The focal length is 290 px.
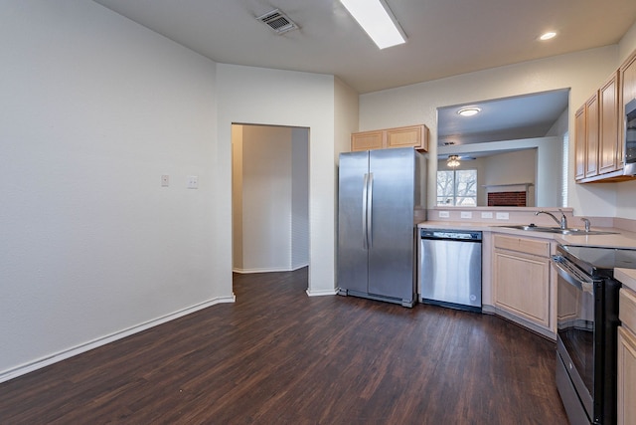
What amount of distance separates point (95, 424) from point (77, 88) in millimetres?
2307

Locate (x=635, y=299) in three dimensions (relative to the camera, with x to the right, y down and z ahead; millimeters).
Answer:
(1118, 304, 1036)

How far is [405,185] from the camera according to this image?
3299 millimetres

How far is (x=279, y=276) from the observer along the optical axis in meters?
4.68

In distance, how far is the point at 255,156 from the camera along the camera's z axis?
4922 millimetres

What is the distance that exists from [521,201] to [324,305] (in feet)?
8.84

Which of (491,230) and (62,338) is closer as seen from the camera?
(62,338)

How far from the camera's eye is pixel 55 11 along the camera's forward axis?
84.7 inches

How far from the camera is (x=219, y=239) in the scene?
348 centimetres

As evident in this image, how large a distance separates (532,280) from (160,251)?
11.3ft

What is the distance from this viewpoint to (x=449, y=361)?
2.16m

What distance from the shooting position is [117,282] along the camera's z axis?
2.54 m

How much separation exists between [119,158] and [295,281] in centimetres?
274

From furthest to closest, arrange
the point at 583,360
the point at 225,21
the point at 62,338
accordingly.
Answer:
the point at 225,21, the point at 62,338, the point at 583,360

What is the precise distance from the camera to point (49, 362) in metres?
2.12

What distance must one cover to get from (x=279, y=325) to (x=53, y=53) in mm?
2807

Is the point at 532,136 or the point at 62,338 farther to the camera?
the point at 532,136

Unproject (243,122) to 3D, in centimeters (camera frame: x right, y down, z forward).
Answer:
(-89, -108, 354)

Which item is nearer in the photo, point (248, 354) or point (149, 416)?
point (149, 416)

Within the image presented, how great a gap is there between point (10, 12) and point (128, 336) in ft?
8.26

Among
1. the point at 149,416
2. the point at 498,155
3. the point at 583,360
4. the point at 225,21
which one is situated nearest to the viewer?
the point at 583,360

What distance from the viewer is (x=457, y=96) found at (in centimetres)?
372

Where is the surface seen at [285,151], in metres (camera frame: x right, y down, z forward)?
(-0.55, -1.03, 5.00)
